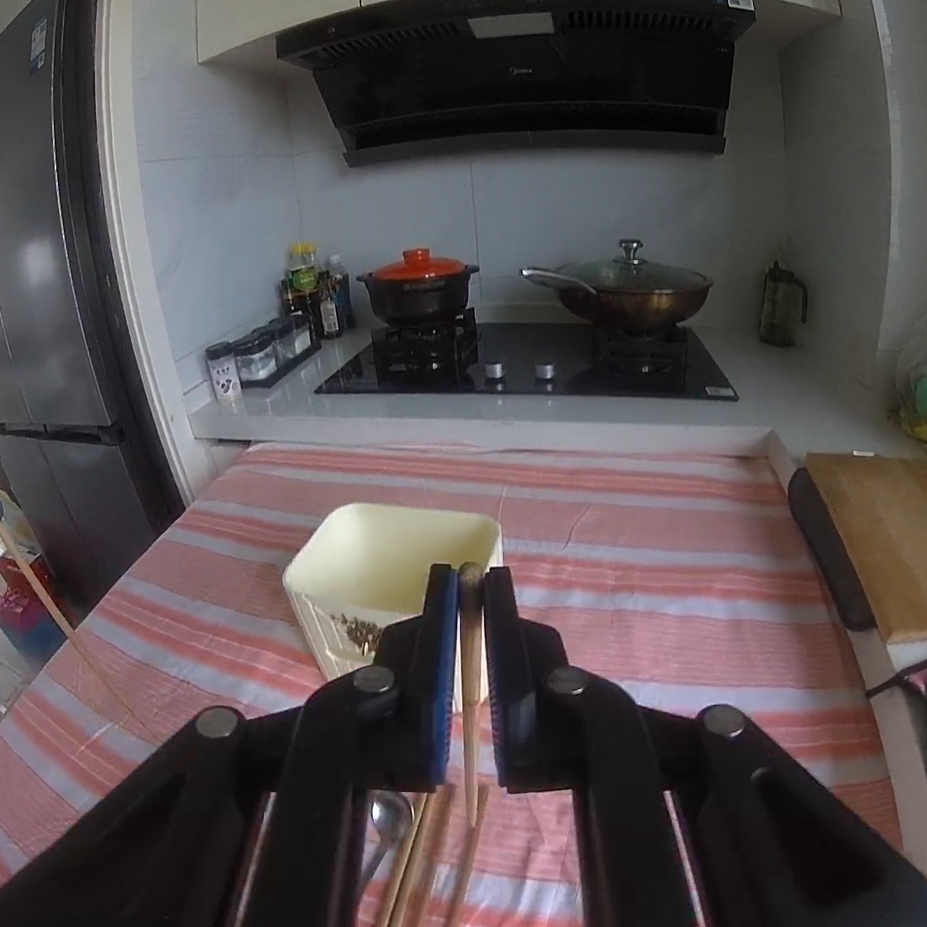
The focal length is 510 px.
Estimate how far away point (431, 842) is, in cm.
28.7
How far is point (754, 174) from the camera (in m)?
0.955
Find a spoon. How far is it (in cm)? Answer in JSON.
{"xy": [390, 820], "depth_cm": 29.4}
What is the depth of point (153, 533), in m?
1.014
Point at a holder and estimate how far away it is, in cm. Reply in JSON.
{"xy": [375, 567], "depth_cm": 47.1}
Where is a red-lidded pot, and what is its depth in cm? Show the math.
Position in the image: (422, 286)
Endpoints: (367, 293), (469, 282)
Span in pixels = √((469 - 367)² + (293 - 282)²) = 103 px
True span ≈ 20.4 cm
Depth = focal length × true span / span in pixels = 510 × 20.4 / 103 = 101.0 cm
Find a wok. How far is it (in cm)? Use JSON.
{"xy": [630, 288], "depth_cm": 79.7}
